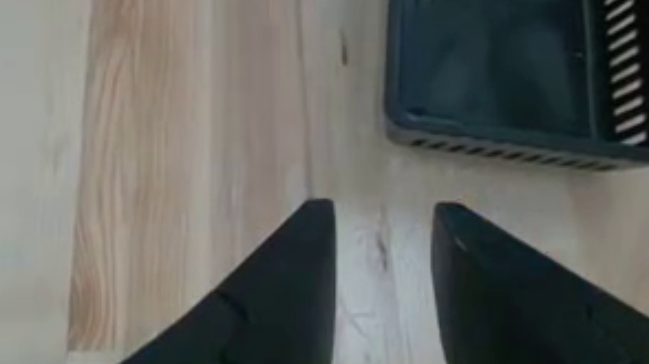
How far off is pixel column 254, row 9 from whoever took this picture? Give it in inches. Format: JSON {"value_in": 10.4}
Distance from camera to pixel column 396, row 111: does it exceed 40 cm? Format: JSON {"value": false}
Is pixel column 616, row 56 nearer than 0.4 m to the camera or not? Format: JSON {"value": true}
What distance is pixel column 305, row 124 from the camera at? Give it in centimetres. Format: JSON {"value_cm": 25.5}
